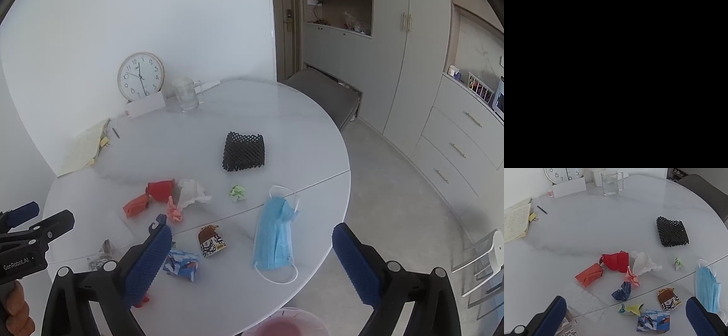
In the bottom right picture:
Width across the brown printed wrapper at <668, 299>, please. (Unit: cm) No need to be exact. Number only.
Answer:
5
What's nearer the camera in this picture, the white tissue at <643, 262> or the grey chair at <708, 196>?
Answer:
white tissue
